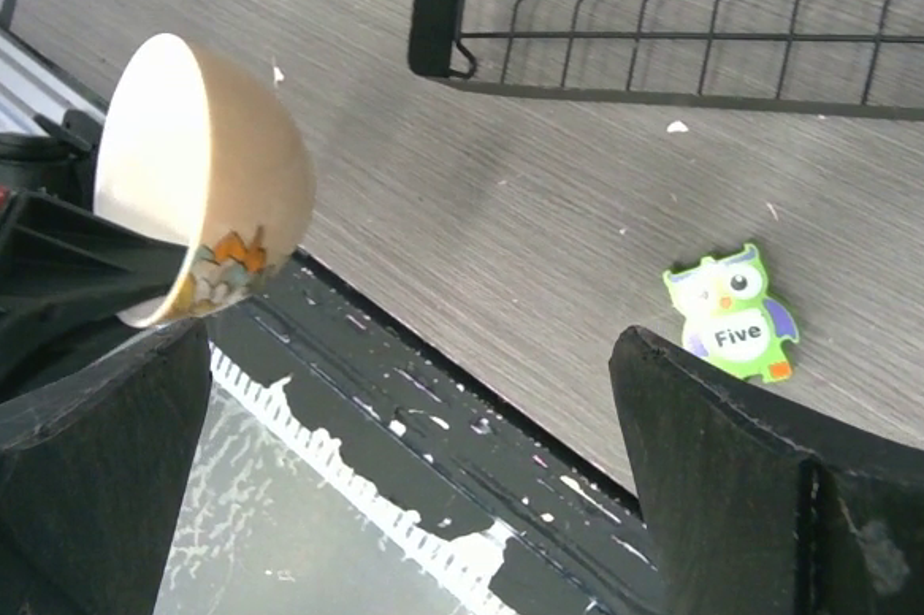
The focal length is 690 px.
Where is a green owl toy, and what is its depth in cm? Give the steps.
Pixel: (736, 320)
Edge pixels: (682, 337), (783, 306)
Apparent size = √((783 - 682)² + (337 - 306)²) = 106 px
Actual size ≈ 5.0 cm
Depth = focal length · actual size / apparent size = 690 · 5.0 / 106 = 32.5 cm
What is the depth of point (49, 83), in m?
0.613
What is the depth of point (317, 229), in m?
0.489
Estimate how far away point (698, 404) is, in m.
0.102
